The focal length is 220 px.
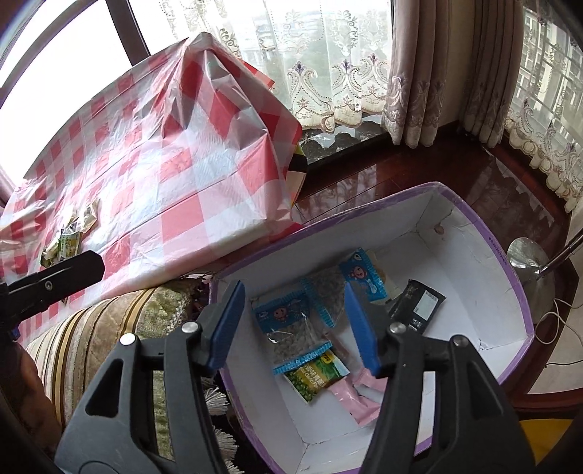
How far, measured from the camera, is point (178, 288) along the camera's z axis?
0.21 metres

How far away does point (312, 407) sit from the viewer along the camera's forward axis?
0.714 feet

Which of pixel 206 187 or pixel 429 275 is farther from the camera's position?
pixel 429 275

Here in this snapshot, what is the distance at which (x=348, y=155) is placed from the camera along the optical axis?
3.607 ft

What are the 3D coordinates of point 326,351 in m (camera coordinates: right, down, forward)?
(0.039, 0.156, 0.248)

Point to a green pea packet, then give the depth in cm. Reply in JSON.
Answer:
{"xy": [317, 376], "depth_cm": 23.2}

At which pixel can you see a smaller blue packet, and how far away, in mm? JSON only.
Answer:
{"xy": [363, 274], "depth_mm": 273}

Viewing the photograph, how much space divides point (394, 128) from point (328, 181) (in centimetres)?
43.4

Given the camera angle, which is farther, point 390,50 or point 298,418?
point 390,50

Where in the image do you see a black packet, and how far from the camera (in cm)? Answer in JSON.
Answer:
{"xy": [419, 306], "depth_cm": 25.6}

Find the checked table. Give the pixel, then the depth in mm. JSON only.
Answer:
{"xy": [164, 164], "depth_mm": 304}

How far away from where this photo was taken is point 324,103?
2.984ft

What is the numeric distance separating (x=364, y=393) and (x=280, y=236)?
22.1 centimetres

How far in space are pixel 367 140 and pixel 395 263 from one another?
91.3 cm

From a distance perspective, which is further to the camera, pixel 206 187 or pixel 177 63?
pixel 177 63

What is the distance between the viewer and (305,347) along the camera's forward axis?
25.5 centimetres

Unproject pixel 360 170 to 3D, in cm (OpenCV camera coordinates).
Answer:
(33.7, -29.5, 110.9)

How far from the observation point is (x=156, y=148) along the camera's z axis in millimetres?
342

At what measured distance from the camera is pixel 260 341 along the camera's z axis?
0.888 ft

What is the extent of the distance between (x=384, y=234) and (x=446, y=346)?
25.6 cm

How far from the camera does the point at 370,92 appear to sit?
3.095 ft
